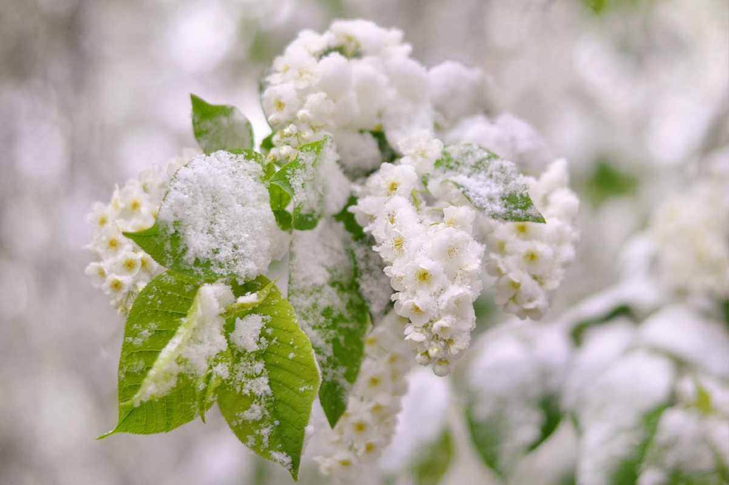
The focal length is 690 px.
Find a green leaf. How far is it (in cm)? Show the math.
Location: (329, 307)
Opposite edges: (319, 223), (335, 423)
Size in the image = √((335 − 319)² + (423 − 223)²) = 201 px
Actual size ≈ 6.9 cm
Depth = focal length × actual size / size in the image = 690 × 6.9 / 201 = 23.7 cm
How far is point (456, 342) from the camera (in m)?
0.21
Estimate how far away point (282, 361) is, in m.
0.21
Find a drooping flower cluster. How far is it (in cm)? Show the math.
Location: (424, 256)
Opposite edges: (402, 145), (451, 371)
Size in the image = √((451 − 402)² + (371 − 145)²) = 231 px
Actual size ≈ 7.1 cm
Depth = focal length × actual size / size in the image = 690 × 7.1 / 231 = 21.2 cm
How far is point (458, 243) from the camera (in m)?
0.21
